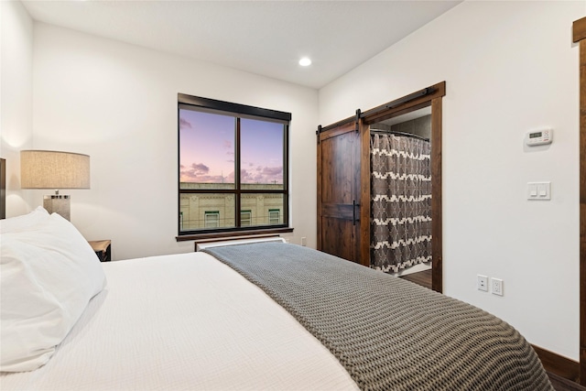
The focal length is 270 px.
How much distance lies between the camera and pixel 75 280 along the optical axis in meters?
0.94

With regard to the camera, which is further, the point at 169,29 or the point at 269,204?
the point at 269,204

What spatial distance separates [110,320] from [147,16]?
2.56 meters

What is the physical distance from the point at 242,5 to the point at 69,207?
2.21m

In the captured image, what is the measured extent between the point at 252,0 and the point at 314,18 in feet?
1.84

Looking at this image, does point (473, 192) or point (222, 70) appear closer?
point (473, 192)

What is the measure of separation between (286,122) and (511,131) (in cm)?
253

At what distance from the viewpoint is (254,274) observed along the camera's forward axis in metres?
1.44

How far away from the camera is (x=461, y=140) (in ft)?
7.39

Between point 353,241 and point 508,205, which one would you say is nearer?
point 508,205

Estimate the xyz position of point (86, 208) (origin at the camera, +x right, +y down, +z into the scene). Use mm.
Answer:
(-2008, 125, 2635)

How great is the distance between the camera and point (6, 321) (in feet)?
2.23

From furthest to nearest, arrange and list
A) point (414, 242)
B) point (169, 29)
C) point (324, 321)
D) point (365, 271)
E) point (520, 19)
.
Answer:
point (414, 242) > point (169, 29) > point (520, 19) > point (365, 271) > point (324, 321)

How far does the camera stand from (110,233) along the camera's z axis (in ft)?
8.90

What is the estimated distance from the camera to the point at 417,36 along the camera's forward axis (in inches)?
102

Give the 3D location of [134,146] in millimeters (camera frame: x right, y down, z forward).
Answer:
(-1663, -518, 2836)

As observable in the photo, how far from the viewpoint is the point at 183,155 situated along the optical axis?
11.9 feet

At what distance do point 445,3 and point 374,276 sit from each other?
2326 mm

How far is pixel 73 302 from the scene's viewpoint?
875 millimetres

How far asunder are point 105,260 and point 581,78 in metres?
3.63

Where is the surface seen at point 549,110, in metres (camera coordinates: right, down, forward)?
(1.67, -0.55, 1.76)

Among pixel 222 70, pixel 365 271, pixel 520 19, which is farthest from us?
pixel 222 70

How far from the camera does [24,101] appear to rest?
7.37 feet
